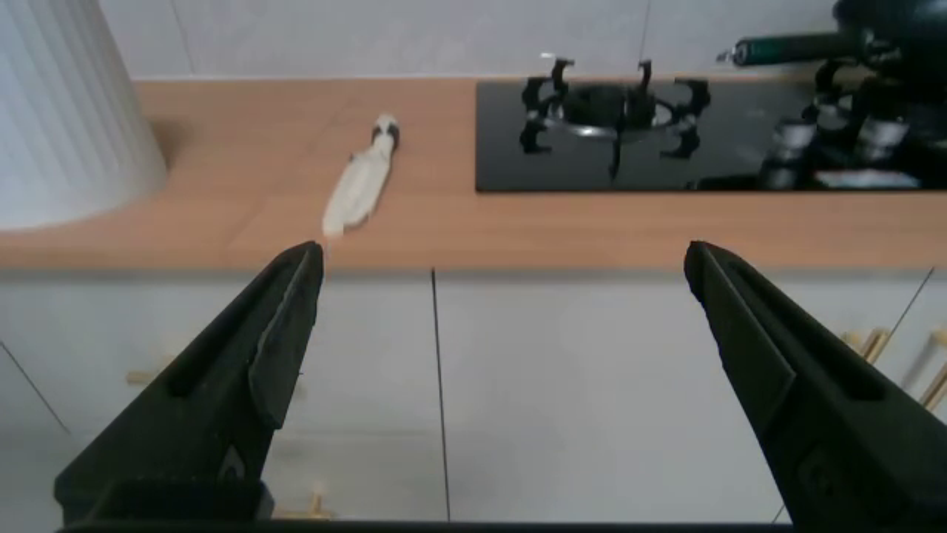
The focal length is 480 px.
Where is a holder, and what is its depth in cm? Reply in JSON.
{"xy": [67, 110], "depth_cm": 38.0}
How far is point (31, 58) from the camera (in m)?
0.35
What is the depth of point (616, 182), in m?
0.45
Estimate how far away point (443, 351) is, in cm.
48.5
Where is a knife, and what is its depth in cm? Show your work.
Pixel: (360, 181)
Opposite edges: (343, 169), (382, 189)
Apparent span = √((382 - 343)² + (189 - 169)²) = 44 px
Real span ≈ 4.1 cm
Depth = focal length · real span / apparent span = 480 · 4.1 / 44 = 44.7 cm
